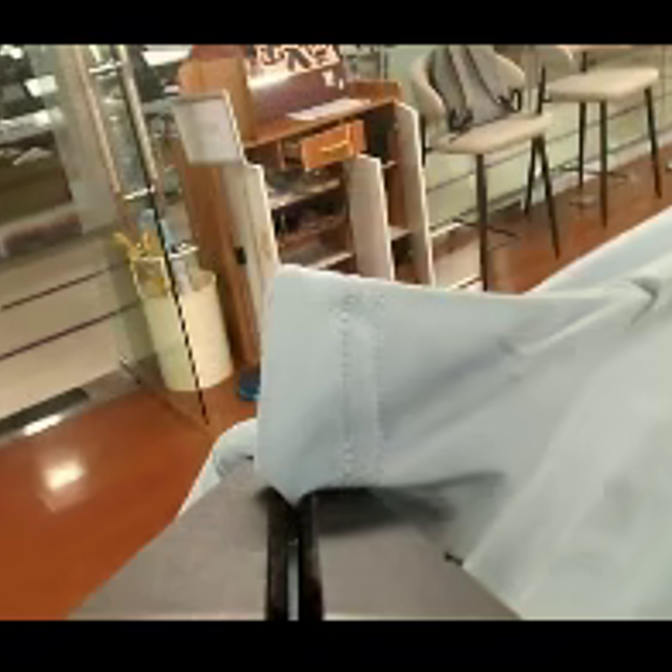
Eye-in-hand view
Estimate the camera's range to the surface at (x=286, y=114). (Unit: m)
3.32
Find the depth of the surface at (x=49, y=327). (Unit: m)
3.57
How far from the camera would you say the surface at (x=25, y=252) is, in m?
3.48
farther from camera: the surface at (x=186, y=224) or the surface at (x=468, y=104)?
surface at (x=468, y=104)
